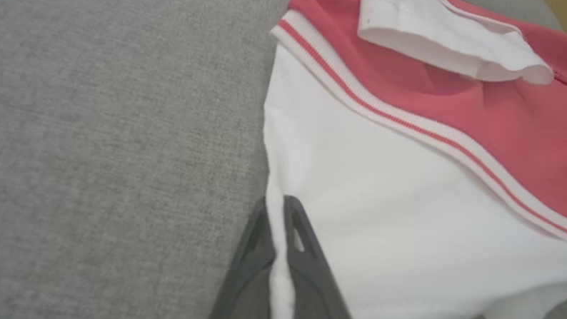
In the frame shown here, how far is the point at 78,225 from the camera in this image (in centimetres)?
8.8

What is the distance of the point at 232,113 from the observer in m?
0.127

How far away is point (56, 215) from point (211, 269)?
0.139 ft

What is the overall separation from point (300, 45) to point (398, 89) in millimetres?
48

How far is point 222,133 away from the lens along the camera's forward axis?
0.394 feet

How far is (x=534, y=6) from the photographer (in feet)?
1.843

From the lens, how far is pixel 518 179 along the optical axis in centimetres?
14.8

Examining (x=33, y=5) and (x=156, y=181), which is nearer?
(x=156, y=181)

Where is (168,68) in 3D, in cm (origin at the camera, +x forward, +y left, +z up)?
(13.1, 4.3, 3.4)

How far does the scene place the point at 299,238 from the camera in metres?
0.088

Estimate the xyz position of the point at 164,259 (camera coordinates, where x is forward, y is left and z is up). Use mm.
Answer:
(90, 31, -26)

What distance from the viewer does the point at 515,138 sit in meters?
0.169

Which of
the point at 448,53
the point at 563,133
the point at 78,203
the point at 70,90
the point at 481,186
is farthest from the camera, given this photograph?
the point at 563,133

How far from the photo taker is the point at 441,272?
10.9cm

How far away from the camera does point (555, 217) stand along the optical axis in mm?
139

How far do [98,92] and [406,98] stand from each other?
0.403ft

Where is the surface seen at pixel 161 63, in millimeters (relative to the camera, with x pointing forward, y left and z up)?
(132, 46, 36)

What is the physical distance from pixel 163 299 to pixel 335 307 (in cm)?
4.4

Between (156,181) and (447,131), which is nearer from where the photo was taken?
(156,181)

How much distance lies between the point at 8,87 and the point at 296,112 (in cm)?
9.4

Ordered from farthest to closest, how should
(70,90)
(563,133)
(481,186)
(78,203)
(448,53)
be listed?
(563,133)
(448,53)
(481,186)
(70,90)
(78,203)

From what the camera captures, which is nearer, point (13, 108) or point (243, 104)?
point (13, 108)

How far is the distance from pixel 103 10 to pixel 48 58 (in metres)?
0.036
